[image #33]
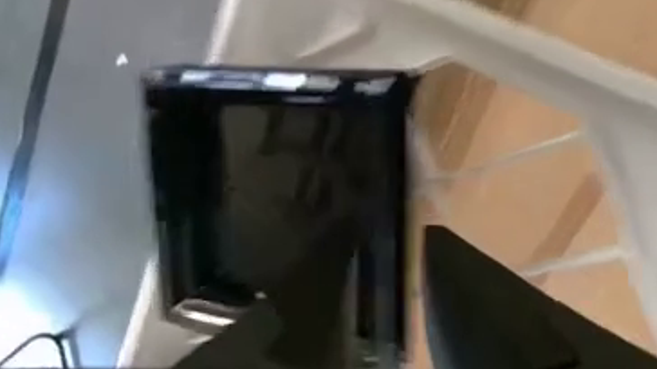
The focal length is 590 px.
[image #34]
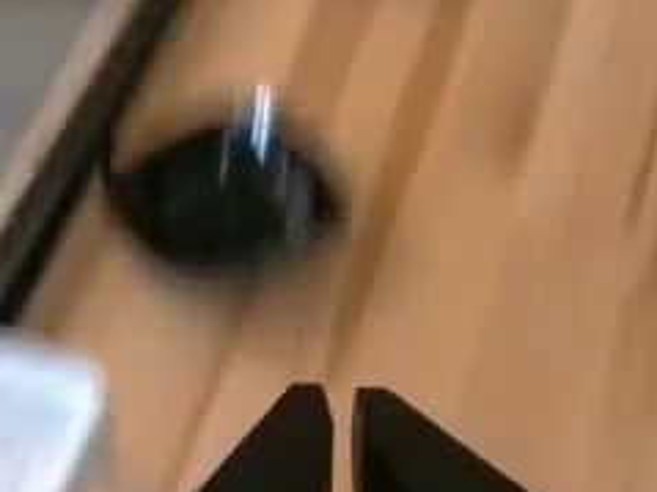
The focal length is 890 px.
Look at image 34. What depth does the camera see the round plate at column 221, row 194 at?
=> 36.8 centimetres, roughly.
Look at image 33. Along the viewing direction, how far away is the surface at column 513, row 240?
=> Roughly 26.2 centimetres from the viewpoint.
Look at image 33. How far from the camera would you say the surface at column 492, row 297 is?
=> Around 7.5 centimetres.
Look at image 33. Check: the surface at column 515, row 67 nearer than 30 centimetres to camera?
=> yes
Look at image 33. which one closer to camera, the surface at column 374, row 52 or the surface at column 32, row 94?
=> Looks like the surface at column 374, row 52.
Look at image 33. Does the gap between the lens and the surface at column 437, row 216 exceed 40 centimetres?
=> no
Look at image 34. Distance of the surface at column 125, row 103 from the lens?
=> Close to 42.9 centimetres.
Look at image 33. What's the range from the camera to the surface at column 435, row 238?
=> 9.9 centimetres.
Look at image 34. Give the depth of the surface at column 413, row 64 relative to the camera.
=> Close to 41.9 centimetres.
